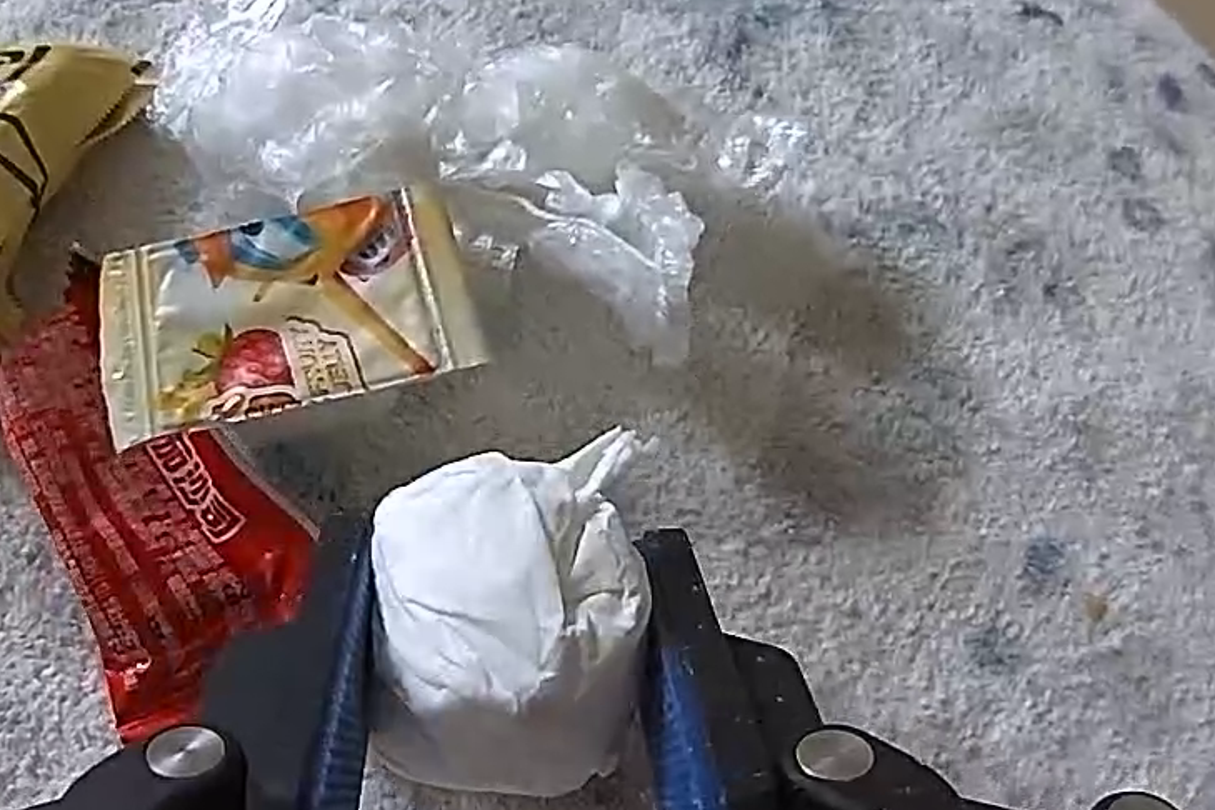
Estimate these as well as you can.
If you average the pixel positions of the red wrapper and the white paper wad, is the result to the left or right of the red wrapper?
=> right
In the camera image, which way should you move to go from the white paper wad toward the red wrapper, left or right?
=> left
